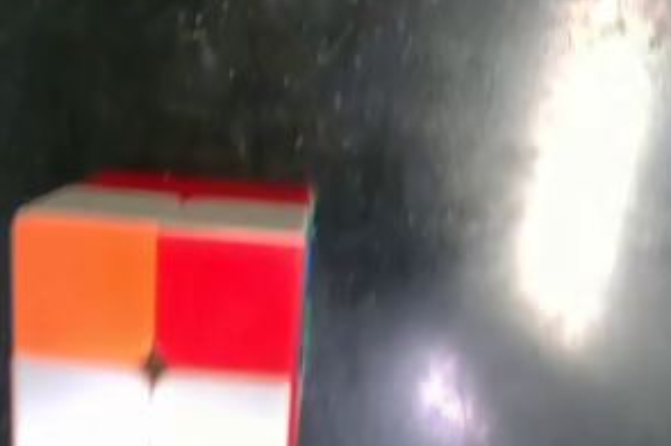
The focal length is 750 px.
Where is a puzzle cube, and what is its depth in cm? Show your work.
Location: (155, 258)
Edges: (15, 329), (301, 347)
Span in pixels = √((301 - 15)² + (347 - 329)²) = 287 px
Actual span ≈ 5.1 cm
Depth = focal length · actual span / span in pixels = 750 · 5.1 / 287 = 13.3 cm
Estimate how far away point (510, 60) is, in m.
0.167
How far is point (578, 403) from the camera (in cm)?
18.5
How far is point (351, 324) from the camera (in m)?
0.182
